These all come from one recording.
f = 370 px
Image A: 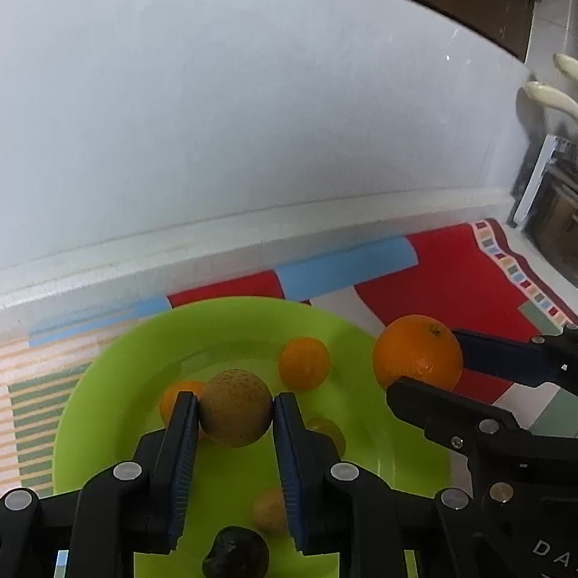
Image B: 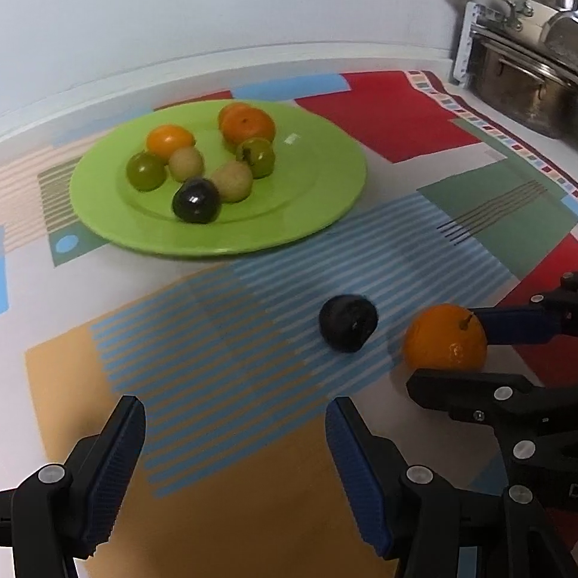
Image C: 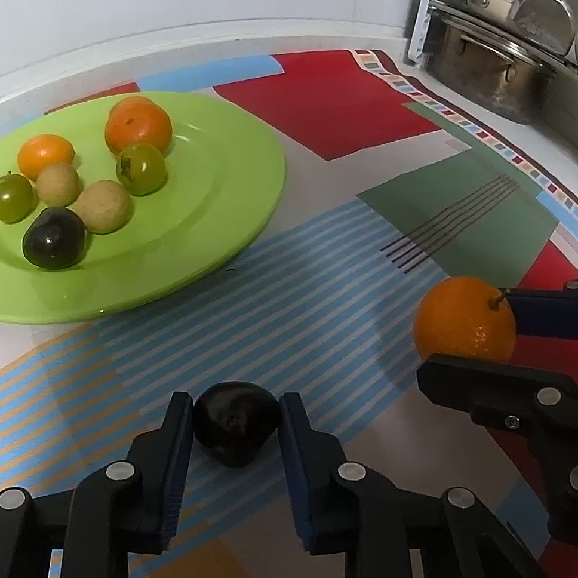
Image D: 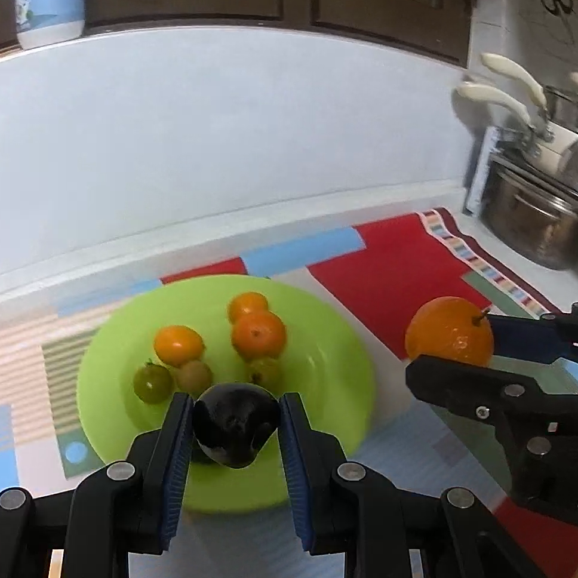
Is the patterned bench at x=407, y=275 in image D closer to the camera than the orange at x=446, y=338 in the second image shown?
No.
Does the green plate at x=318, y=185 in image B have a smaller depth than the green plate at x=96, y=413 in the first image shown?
No.
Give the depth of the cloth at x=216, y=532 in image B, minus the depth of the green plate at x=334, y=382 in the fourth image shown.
-13.5 cm.
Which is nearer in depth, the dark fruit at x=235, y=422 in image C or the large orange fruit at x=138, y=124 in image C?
The dark fruit.
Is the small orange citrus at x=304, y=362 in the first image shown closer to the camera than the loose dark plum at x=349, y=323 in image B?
No.
